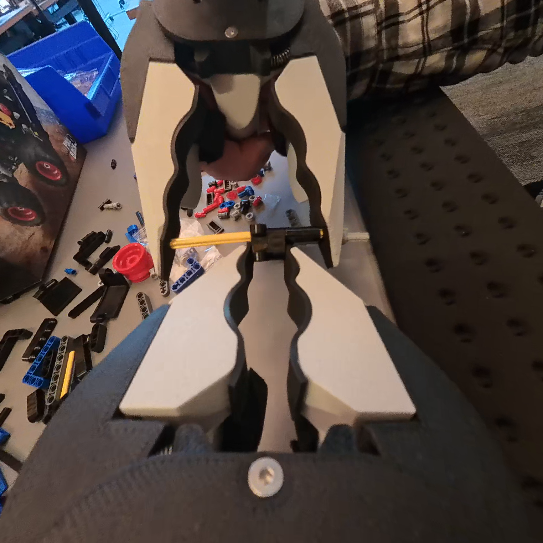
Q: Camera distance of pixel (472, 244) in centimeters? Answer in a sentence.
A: The camera sees pixel (472, 244) at a depth of 17 cm.
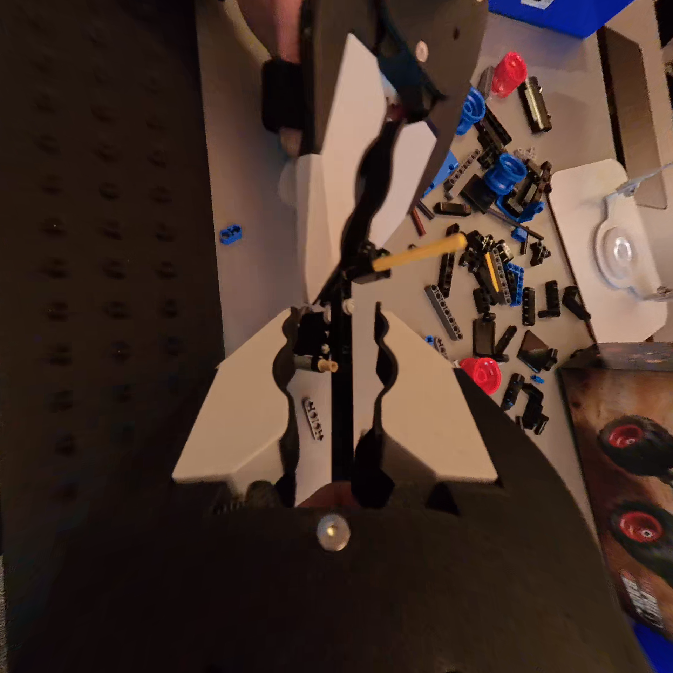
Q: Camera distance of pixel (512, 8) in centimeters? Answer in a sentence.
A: The camera sees pixel (512, 8) at a depth of 31 cm.
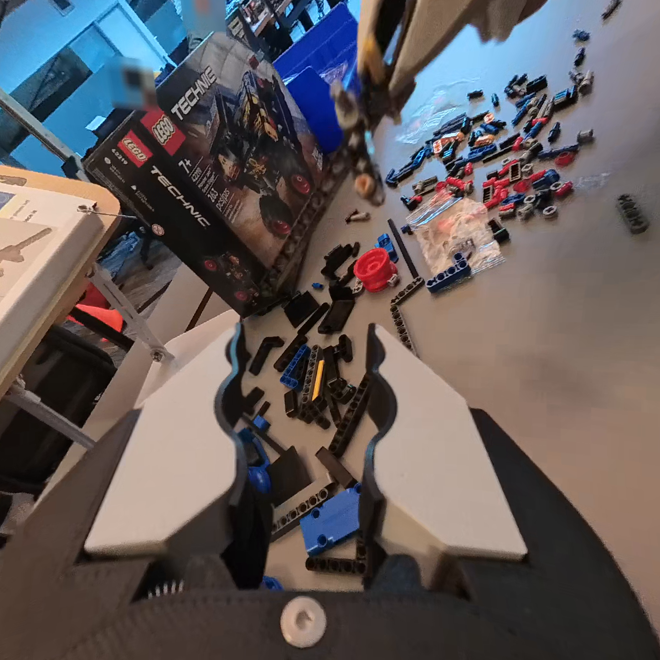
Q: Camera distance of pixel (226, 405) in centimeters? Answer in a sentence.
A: The camera sees pixel (226, 405) at a depth of 10 cm.
